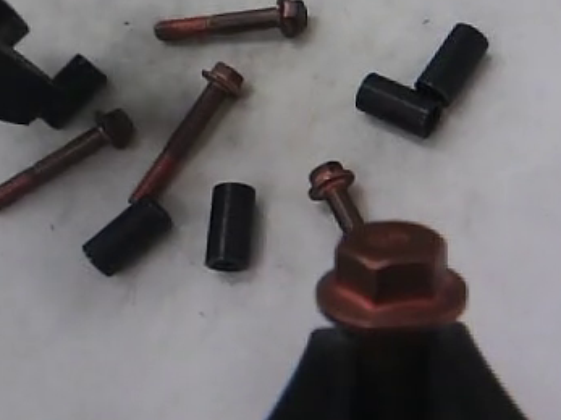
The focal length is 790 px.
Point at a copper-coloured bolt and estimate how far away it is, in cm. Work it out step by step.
Location: (290, 16)
Endpoints: (165, 19), (307, 15)
Span in pixels = √((307 − 165)² + (19 − 15)²) = 142 px
Real span ≈ 6.9 cm
Distance from the camera = focal length × real span / span in pixels = 790 × 6.9 / 142 = 38.4 cm
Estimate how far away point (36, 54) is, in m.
0.385
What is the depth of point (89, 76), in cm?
36.3
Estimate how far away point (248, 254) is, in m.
0.319
